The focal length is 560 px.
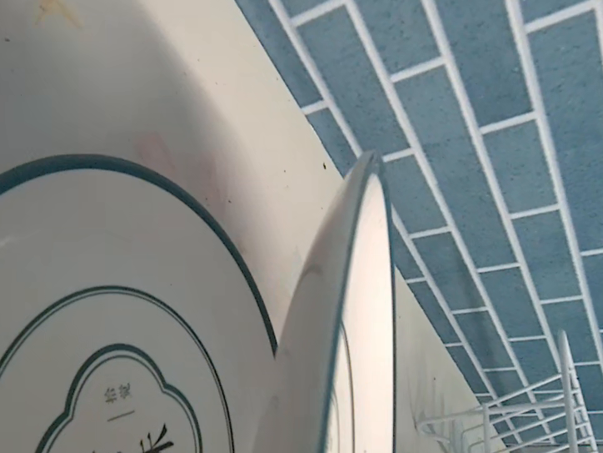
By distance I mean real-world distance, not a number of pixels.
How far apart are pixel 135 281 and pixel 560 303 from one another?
0.463 m

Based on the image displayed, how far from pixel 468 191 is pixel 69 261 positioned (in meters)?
0.349

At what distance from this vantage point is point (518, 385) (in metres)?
0.691

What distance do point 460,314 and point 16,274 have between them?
500 mm

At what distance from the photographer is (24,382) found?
158mm

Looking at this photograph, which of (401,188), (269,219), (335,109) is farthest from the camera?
(401,188)

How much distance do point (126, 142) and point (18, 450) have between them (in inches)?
4.51

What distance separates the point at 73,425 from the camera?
17.0 centimetres

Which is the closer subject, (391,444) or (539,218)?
(391,444)

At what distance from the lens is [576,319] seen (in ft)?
1.877

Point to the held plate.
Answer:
[331, 415]

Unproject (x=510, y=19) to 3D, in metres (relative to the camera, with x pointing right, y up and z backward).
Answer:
(0.120, 0.111, -0.352)

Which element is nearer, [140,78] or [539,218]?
[140,78]

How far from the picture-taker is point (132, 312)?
20.3 cm

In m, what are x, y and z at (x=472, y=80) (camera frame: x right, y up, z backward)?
(0.108, 0.086, -0.385)

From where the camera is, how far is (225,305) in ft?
0.825

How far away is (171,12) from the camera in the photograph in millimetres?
266

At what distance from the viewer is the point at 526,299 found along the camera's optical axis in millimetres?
557
